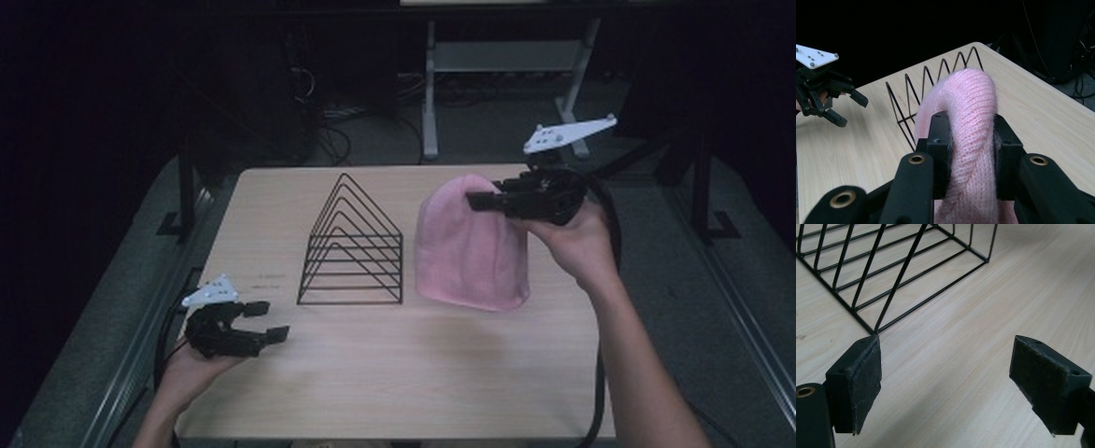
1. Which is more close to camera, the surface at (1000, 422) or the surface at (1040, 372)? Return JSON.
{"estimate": "surface at (1040, 372)"}
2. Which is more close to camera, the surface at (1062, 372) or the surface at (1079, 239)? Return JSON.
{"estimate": "surface at (1062, 372)"}
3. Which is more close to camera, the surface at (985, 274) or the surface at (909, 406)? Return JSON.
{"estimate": "surface at (909, 406)"}
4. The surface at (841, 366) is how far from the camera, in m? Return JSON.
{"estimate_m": 0.066}
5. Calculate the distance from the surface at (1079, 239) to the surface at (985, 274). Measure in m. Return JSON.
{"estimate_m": 0.255}
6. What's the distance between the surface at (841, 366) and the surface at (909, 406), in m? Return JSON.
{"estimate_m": 0.099}
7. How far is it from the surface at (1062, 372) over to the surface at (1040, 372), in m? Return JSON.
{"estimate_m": 0.010}
